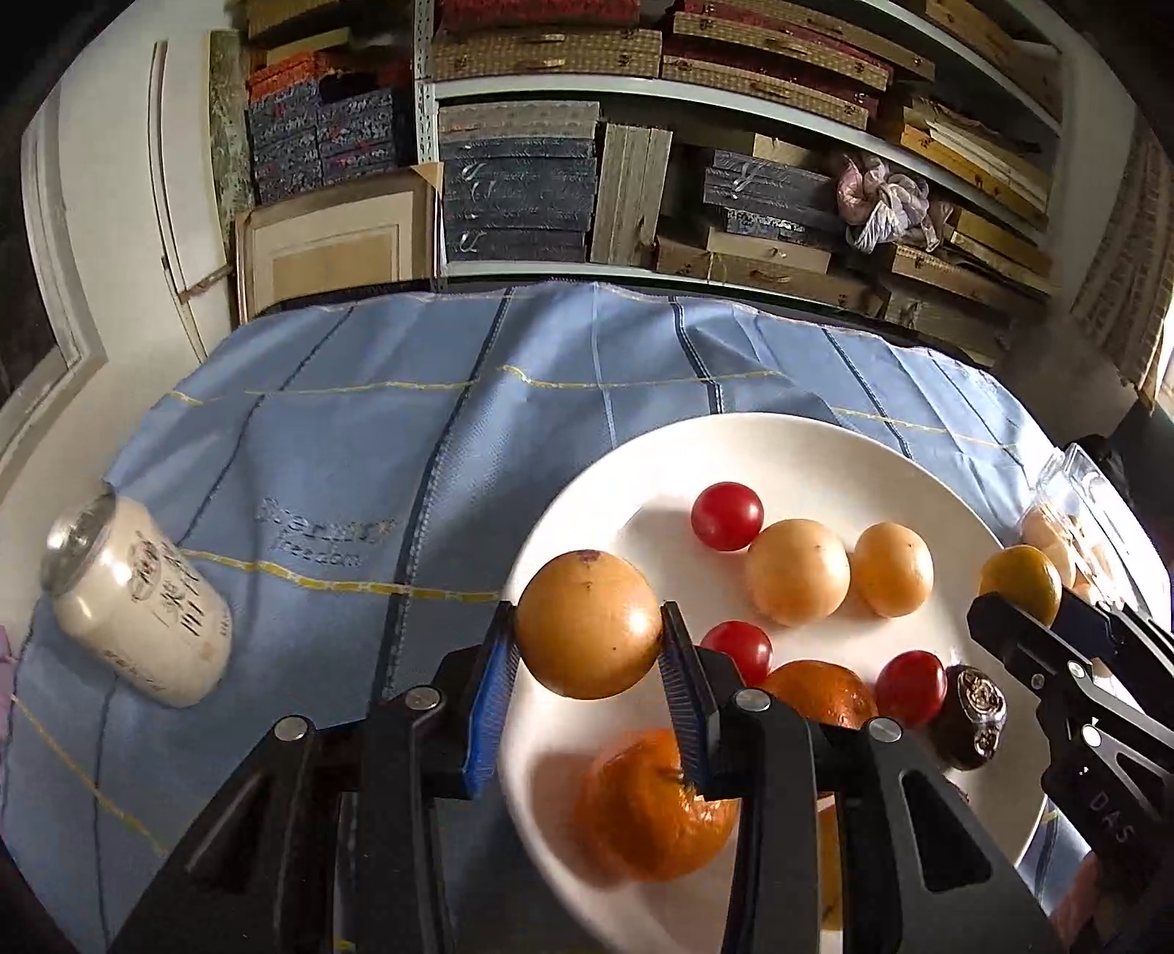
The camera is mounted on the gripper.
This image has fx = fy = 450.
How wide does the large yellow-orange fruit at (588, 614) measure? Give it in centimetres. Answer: I'd say 3.6 cm.
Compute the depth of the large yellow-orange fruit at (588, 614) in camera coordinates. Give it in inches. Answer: Its depth is about 4.1 in.
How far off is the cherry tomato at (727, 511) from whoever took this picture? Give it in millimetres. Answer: Depth: 181 mm.
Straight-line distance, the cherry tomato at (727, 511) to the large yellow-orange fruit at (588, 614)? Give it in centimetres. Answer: It's about 9.9 cm.
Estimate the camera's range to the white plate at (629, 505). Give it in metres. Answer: The white plate at (629, 505) sits about 0.193 m away.
